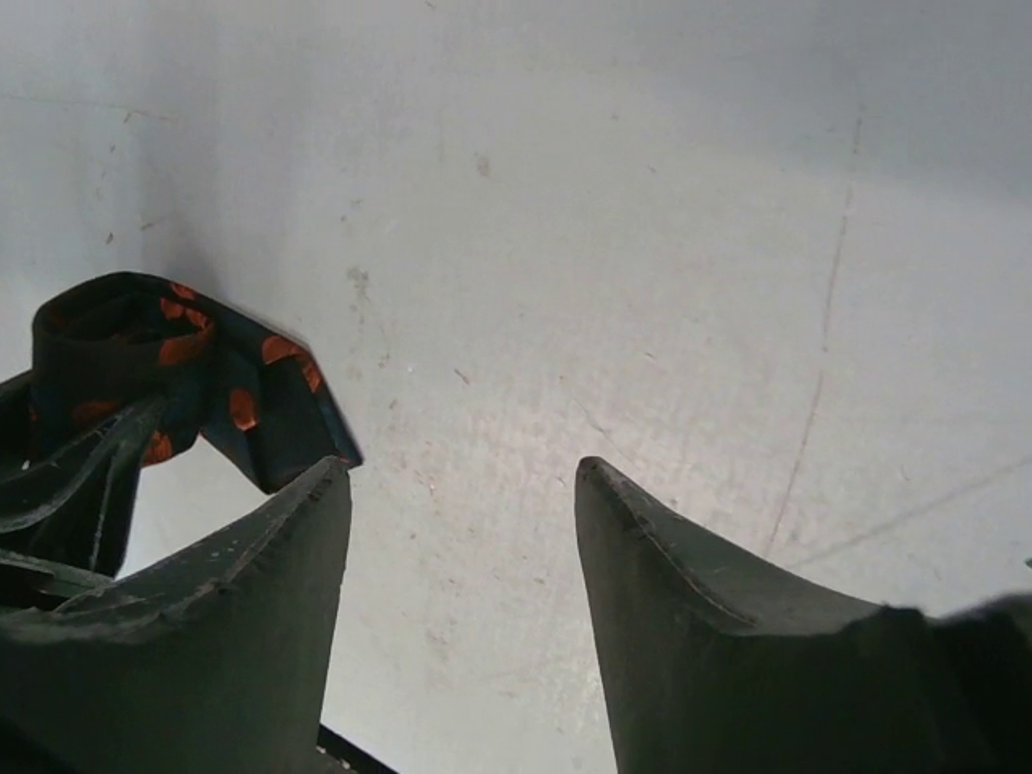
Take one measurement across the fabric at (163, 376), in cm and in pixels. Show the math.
Actual size ≈ 11.6 cm
Edge pixels: (32, 358), (332, 401)
Size in the image = sqrt((332 - 32)^2 + (401 - 358)^2) = 303 px
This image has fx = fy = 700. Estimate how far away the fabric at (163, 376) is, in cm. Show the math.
Distance = focal length * actual size / size in the image = 700 * 11.6 / 303 = 26.8 cm
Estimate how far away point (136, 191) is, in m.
0.321
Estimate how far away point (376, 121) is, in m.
0.248
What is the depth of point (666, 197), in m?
0.209
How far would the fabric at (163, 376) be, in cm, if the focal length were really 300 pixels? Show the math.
Distance = focal length * actual size / size in the image = 300 * 11.6 / 303 = 11.5 cm
